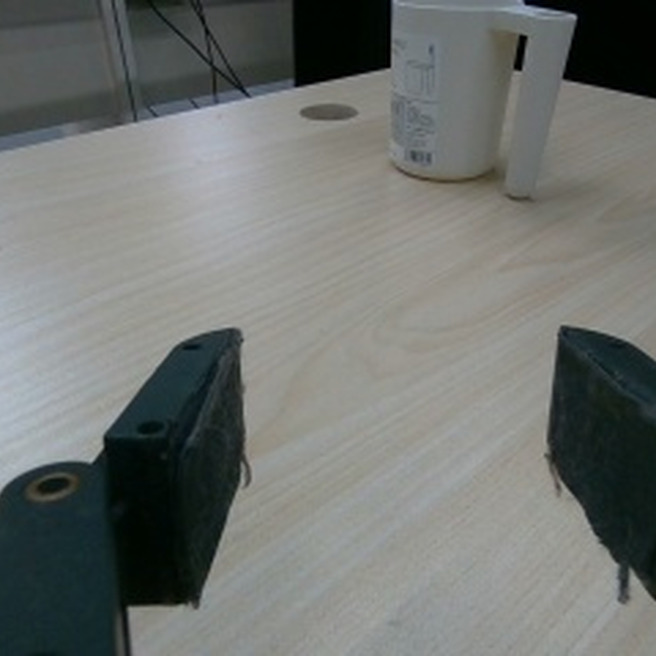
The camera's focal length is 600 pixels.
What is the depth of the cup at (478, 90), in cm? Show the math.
Actual size: about 9.7 cm
Edge pixels: (391, 72), (554, 107)
Size in pixels = sqrt((554 - 391)^2 + (107 - 72)^2) = 167 px
Distance from the camera = focal length * actual size / size in pixels = 600 * 9.7 / 167 = 34.9 cm
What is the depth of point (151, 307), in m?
0.256
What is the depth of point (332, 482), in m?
0.181
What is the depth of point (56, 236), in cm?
30.8
